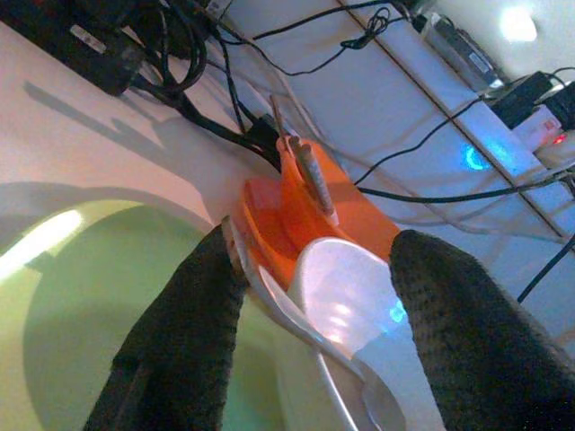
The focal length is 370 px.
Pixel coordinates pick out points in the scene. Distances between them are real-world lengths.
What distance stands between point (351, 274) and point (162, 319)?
171 mm

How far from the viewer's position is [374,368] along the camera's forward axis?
0.757 feet

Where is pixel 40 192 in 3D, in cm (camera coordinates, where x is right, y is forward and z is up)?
(-12.6, 18.3, 1.4)

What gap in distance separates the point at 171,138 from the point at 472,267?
295 mm

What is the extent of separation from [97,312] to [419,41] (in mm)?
464

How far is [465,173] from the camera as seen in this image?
0.490m

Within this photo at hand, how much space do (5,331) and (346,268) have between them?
164mm

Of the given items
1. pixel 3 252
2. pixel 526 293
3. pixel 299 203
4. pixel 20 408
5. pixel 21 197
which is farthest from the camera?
pixel 526 293

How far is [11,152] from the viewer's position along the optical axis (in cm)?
18.8

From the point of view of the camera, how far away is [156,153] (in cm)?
28.9

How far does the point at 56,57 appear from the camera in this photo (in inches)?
10.71

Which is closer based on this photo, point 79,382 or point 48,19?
point 79,382

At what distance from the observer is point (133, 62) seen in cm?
29.9

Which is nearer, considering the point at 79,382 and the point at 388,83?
the point at 79,382

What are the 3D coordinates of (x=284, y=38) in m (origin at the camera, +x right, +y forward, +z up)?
(-0.007, 0.493, 0.250)

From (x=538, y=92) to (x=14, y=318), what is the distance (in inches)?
23.97

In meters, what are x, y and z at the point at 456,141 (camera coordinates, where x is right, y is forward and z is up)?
(0.223, 0.482, 0.105)

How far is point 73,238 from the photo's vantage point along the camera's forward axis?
15.7 centimetres

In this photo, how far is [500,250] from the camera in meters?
0.510

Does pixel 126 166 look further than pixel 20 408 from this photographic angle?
Yes

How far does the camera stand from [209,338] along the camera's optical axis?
0.228 feet

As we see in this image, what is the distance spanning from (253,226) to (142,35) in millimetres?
255

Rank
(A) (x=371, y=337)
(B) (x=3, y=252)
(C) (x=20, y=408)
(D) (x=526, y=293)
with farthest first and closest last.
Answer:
(D) (x=526, y=293) → (A) (x=371, y=337) → (B) (x=3, y=252) → (C) (x=20, y=408)
